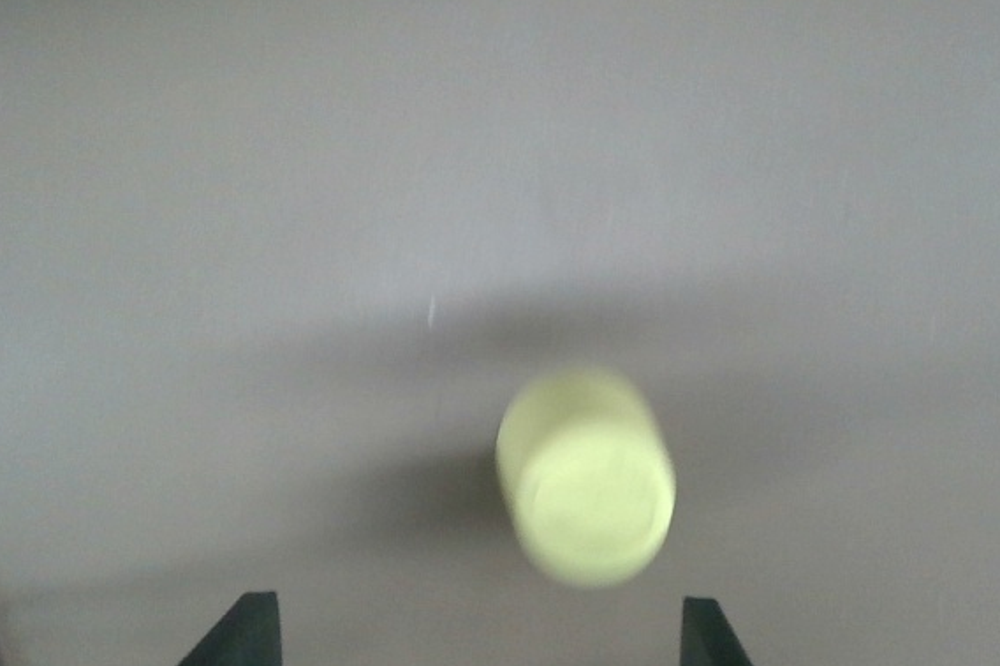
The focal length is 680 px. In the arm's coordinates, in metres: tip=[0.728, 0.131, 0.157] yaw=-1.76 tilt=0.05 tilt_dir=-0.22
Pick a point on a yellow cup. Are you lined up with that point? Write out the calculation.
Yellow cup: at (585, 467)
Where the gripper would land: (503, 487)
Gap right in the picture ~ 0.030 m
Gap up in the picture ~ 0.018 m
Picture right, in the arm's axes = (cos(yaw), sin(yaw)) = (cos(-1.76), sin(-1.76)) = (-0.188, -0.982)
Picture up, in the arm's axes = (-sin(yaw), cos(yaw)) = (0.982, -0.188)
Move = gap right * picture right + gap up * picture up = 0.030 * (-0.188, -0.982) + 0.018 * (0.982, -0.188) = (0.012, -0.033) m
Target = tip + move = (0.728, 0.131) + (0.012, -0.033) = (0.740, 0.098) m
Length of the move = sqrt(0.012**2 + (-0.033)**2) = 0.035 m
Lined up (within 0.02 m)? 0.035 >= 0.02, so no
